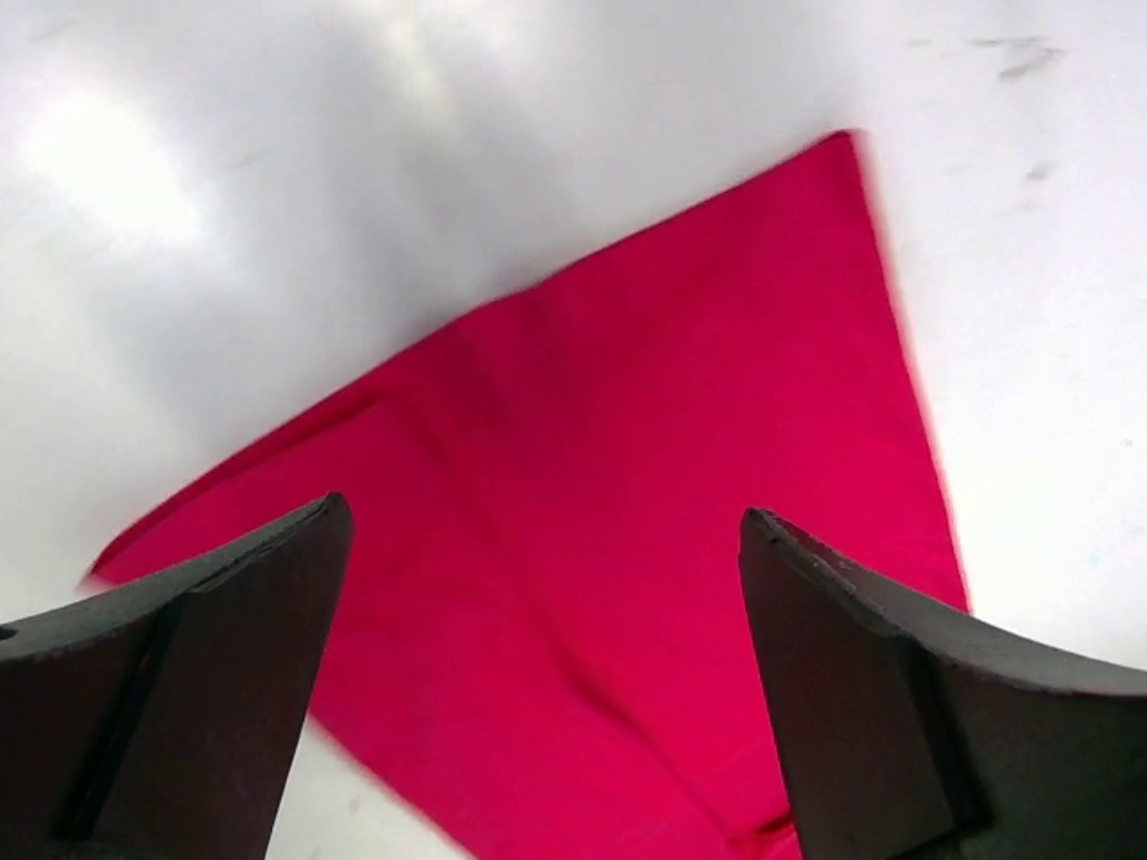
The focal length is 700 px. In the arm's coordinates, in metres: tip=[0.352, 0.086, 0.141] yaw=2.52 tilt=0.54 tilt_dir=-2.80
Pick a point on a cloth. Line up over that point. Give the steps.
Cloth: at (681, 466)
Where the gripper would land: (446, 337)
Offset right in the picture ≈ 0.101 m
Offset up in the picture ≈ -0.071 m
Picture right, in the arm's axes = (cos(yaw), sin(yaw)) = (cos(2.52), sin(2.52)) = (-0.813, 0.582)
Picture up, in the arm's axes = (-sin(yaw), cos(yaw)) = (-0.582, -0.813)
Move = offset right · picture right + offset up · picture up = 0.101 · (-0.813, 0.582) + (-0.071) · (-0.582, -0.813) = (-0.041, 0.117) m
Target = tip + move = (0.352, 0.086) + (-0.041, 0.117) = (0.311, 0.203) m
Length of the move = √((-0.041)² + 0.117²) = 0.124 m
Lined up before the move (within 0.02 m)? 0.124 ≥ 0.02, so no
